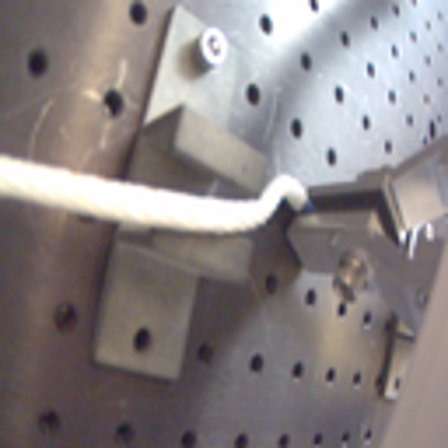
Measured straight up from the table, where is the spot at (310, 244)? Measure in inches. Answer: 0.7 inches
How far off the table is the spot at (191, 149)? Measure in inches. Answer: 1.1 inches
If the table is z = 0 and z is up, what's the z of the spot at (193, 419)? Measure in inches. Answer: 0.0 inches
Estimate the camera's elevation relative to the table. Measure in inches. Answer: 4.1 inches
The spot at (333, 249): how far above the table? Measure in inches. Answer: 1.2 inches
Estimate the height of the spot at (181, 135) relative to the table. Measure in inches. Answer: 1.1 inches
